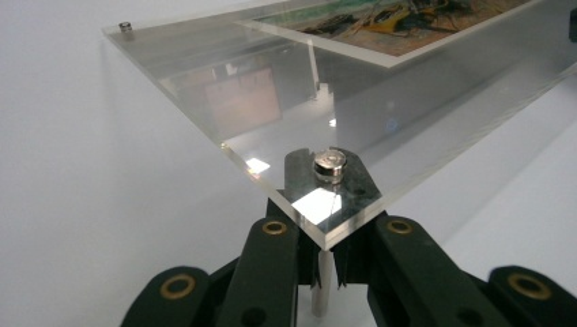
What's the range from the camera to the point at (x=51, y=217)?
12.7 centimetres
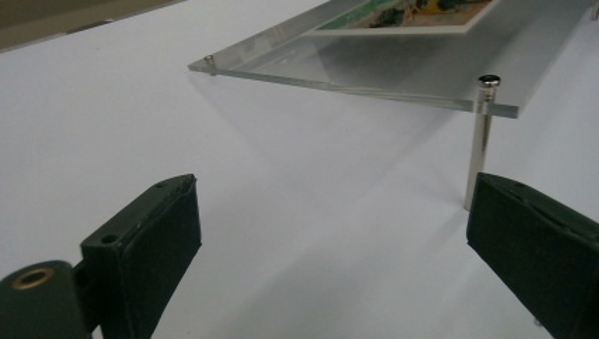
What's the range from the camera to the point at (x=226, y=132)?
20.9 centimetres
